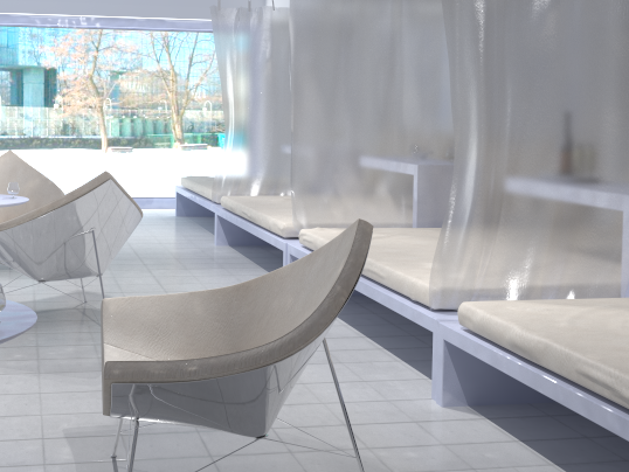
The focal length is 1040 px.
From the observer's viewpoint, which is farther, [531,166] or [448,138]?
[448,138]

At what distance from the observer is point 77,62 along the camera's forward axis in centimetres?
1205

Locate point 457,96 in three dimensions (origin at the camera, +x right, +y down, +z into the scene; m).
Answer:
(0.52, -0.51, 3.83)

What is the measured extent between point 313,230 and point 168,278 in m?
1.20

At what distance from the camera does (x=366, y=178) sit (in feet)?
19.8

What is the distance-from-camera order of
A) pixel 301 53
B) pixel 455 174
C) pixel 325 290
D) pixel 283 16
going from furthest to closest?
pixel 283 16
pixel 301 53
pixel 455 174
pixel 325 290

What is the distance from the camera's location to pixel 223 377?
2412 mm

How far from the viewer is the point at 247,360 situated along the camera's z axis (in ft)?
7.96

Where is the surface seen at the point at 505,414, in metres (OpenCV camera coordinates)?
(0.67, 0.62, 3.78)

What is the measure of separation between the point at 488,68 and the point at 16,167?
4.10m

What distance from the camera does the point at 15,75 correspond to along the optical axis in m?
11.9

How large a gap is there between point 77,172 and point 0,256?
24.5 feet

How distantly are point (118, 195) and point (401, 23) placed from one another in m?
2.08

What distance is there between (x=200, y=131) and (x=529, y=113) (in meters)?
9.00

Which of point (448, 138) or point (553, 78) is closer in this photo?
point (553, 78)

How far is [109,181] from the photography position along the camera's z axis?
479 centimetres

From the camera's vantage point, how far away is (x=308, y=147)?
594cm

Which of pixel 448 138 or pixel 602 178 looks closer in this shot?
pixel 602 178

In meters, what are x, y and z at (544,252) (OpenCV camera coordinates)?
(0.84, 0.06, 3.90)

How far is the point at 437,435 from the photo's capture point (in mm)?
3504

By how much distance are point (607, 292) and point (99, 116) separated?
9.12 m

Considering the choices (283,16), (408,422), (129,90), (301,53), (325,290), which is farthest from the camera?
(129,90)

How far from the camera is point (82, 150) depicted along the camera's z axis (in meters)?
12.2
